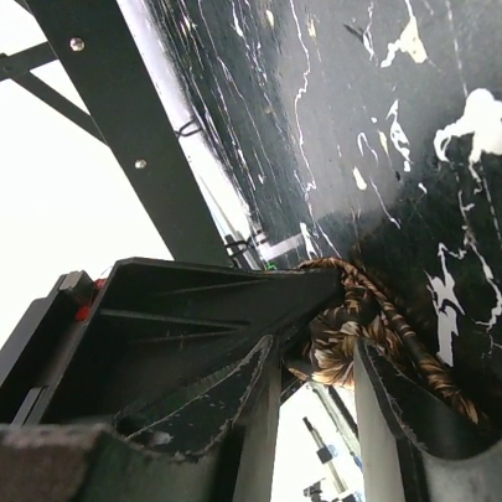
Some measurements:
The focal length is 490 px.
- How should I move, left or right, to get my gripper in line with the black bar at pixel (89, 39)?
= left
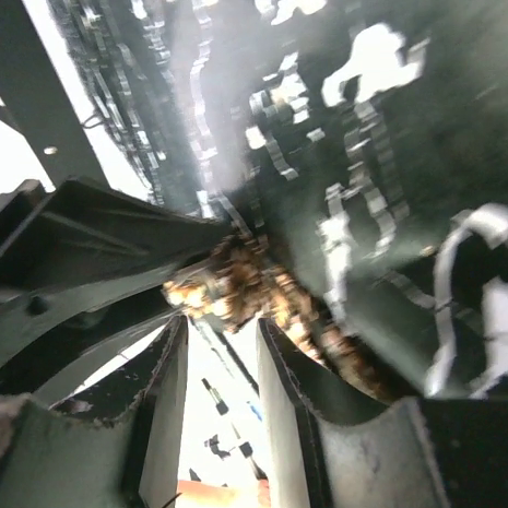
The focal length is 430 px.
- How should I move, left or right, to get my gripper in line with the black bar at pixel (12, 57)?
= left
